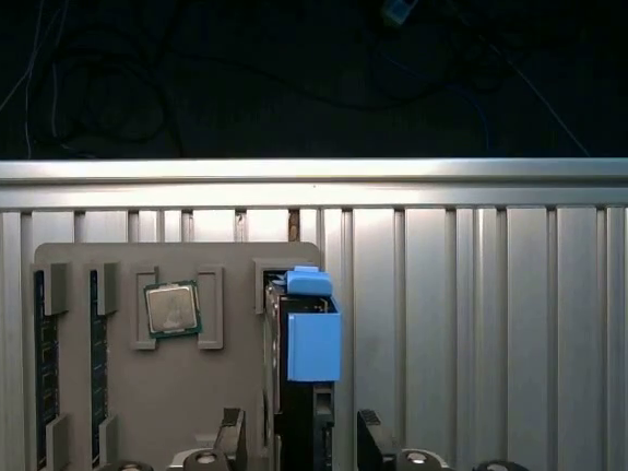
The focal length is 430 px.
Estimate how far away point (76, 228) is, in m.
0.32
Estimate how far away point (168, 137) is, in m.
1.14
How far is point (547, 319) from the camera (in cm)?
33.1
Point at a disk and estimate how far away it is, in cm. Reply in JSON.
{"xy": [307, 351], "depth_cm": 16.5}
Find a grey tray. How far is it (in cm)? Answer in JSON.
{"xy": [164, 407], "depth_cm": 31.5}
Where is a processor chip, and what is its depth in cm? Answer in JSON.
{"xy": [173, 311], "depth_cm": 30.2}
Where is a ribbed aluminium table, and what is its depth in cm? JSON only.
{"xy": [474, 318], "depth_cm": 33.0}
